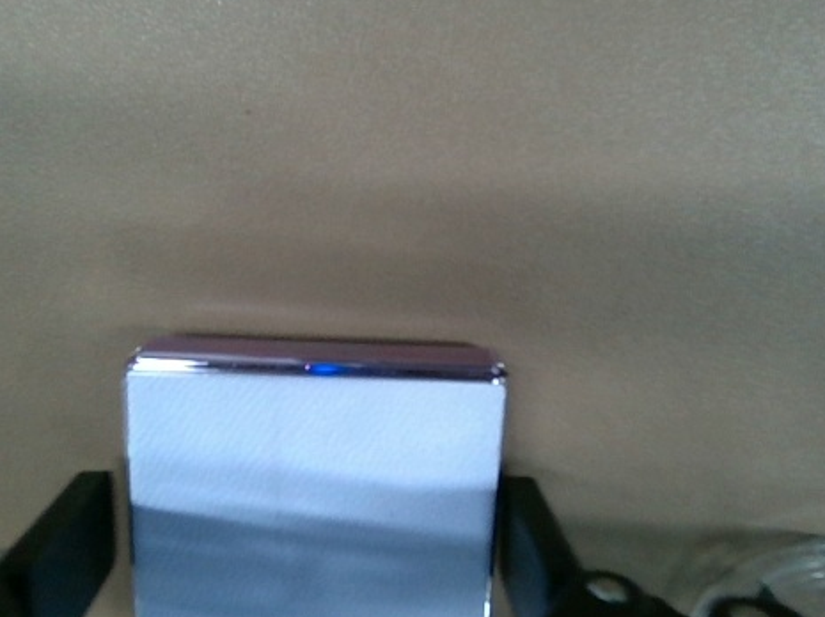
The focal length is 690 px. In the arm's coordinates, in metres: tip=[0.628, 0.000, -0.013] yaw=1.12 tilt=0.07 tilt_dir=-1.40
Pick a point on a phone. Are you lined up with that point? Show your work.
Phone: at (316, 500)
Going straight down, the gripper lands at: (314, 495)
Offset right in the picture ≈ 0.004 m
Offset up in the picture ≈ 0.013 m
Picture right, in the arm's axes = (cos(yaw), sin(yaw)) = (cos(1.12), sin(1.12)) = (0.436, 0.900)
Picture up, in the arm's axes = (-sin(yaw), cos(yaw)) = (-0.900, 0.436)
Move = offset right × picture right + offset up × picture up = 0.004 × (0.436, 0.900) + 0.013 × (-0.900, 0.436) = (-0.010, 0.009) m
New position = tip + move = (0.628, 0.000) + (-0.010, 0.009) = (0.618, 0.009) m
Distance to move = √((-0.010)² + 0.009²) = 0.013 m
Lined up (within 0.02 m)? 0.013 < 0.02, so yes
